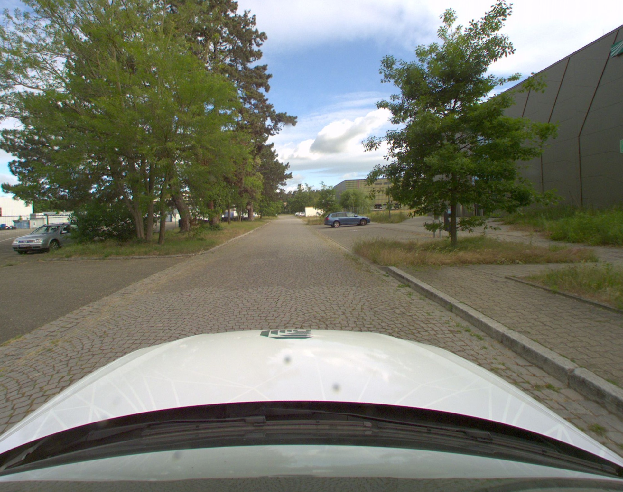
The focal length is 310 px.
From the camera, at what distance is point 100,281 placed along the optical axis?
25.6 feet

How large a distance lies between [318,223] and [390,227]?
633 inches

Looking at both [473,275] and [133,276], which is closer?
[473,275]

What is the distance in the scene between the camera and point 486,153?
871 cm

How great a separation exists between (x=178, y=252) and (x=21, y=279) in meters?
5.28

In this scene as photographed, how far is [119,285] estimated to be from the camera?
736 cm

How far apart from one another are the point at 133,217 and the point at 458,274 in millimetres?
13833

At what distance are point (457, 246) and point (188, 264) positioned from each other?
8.84m

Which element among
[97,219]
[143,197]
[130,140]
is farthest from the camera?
[97,219]

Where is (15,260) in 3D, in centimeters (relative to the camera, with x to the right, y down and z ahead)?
(-1335, 66, 1296)

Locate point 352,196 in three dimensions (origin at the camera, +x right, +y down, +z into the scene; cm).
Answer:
(987, -1209, 7721)

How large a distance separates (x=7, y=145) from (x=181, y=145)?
1089cm

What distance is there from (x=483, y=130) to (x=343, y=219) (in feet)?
70.8

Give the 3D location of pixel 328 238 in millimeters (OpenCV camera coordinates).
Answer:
(979, -489, 19659)

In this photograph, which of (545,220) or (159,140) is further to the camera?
(545,220)

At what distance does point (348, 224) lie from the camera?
101ft

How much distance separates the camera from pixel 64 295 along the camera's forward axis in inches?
254

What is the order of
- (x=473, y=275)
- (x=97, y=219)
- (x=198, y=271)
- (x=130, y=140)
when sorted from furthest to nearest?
1. (x=97, y=219)
2. (x=130, y=140)
3. (x=198, y=271)
4. (x=473, y=275)

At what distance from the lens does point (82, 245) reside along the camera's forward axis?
1411 cm

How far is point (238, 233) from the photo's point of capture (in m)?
24.9

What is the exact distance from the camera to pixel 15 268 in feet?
34.9

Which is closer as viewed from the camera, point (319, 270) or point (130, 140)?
point (319, 270)

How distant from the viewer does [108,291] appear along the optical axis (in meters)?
6.85
